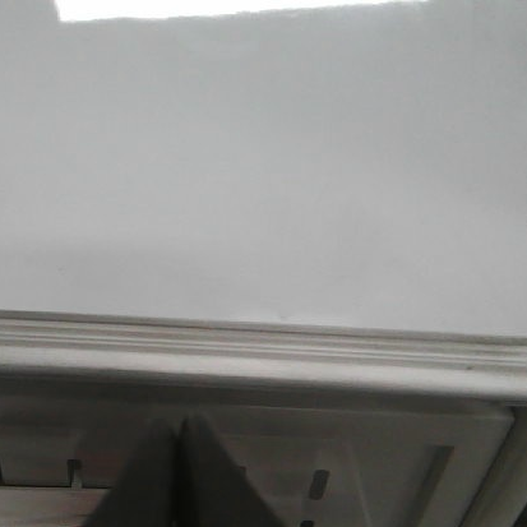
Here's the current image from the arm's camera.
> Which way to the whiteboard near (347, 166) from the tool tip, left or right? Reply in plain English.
Hmm, right.
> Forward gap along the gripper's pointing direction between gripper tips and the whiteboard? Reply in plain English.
10.0 cm from the fingertips.
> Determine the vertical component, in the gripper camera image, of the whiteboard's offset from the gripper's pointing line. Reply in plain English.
3.9 cm up in the tool frame.
